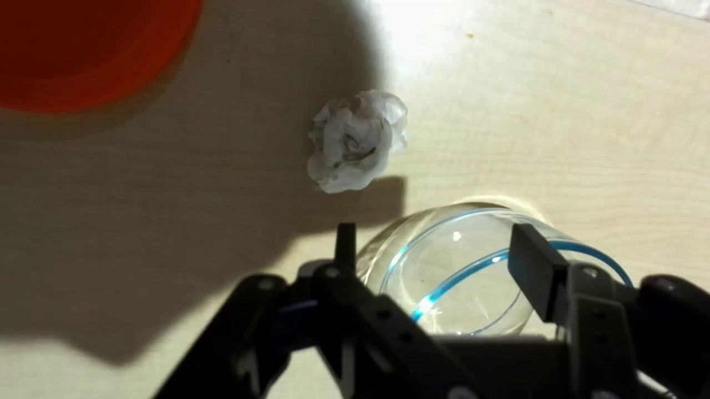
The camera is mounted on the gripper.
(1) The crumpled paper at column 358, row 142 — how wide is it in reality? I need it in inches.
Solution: Best guess: 2.2 inches.
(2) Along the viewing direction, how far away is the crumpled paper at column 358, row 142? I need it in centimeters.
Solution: Its depth is about 22.3 centimeters.
